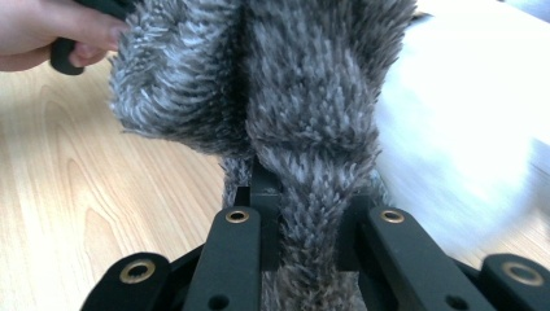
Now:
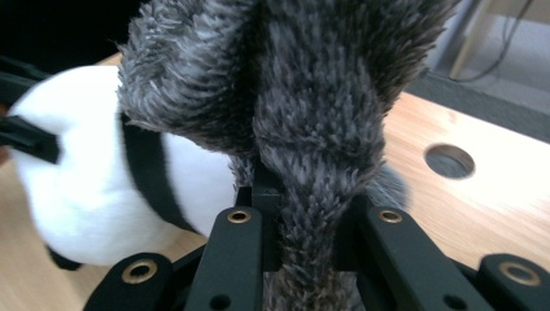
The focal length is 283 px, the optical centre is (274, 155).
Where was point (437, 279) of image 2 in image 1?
on the gripper
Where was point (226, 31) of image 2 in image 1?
moved
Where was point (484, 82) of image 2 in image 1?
out of view
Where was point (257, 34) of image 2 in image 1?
moved
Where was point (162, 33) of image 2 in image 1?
moved
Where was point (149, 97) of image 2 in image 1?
moved
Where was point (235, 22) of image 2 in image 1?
moved
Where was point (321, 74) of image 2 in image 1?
moved
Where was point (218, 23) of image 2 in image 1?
moved
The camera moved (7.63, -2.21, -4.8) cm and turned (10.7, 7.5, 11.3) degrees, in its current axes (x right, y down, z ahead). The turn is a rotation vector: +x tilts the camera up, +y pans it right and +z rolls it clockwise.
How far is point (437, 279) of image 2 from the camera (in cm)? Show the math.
Same point in image 1: it moves with the camera, so can't triangulate
Depth by eye ~ 5.3 cm
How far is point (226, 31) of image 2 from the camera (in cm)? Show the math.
Same point in image 1: it moved, so can't triangulate
Depth by eye ~ 6.7 cm
